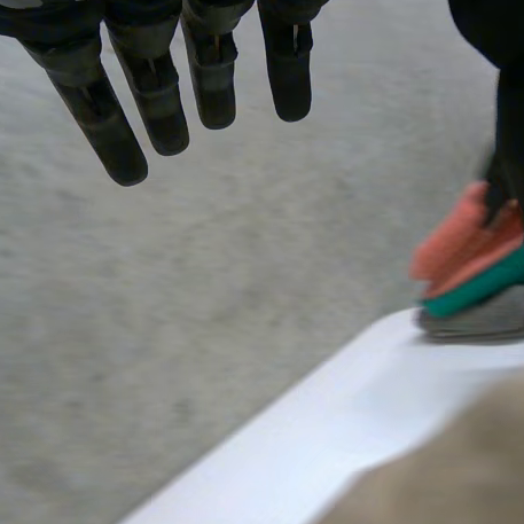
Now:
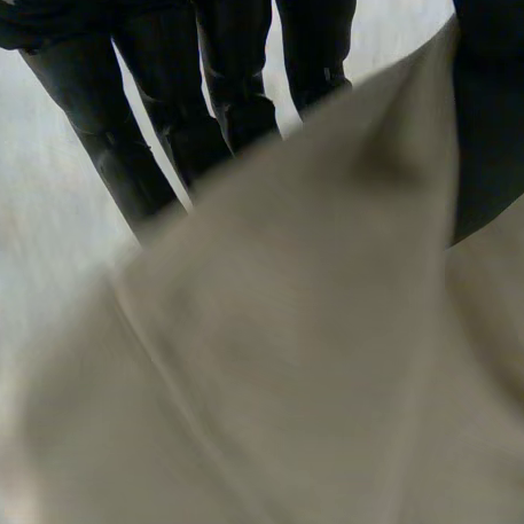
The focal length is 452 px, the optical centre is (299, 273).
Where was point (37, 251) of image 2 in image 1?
out of view
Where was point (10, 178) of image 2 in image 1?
out of view
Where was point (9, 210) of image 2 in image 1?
out of view
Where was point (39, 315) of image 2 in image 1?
out of view
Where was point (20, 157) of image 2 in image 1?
out of view
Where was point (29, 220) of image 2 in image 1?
out of view
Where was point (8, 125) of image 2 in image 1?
out of view
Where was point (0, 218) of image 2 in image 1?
out of view
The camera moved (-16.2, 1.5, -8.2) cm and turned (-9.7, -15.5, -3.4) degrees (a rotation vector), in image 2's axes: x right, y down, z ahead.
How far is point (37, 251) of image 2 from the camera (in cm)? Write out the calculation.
Match in image 1: out of view, so can't triangulate
Estimated depth ≈ 55.6 cm
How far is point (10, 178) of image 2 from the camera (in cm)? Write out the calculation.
Match in image 1: out of view, so can't triangulate
Estimated depth ≈ 55.0 cm
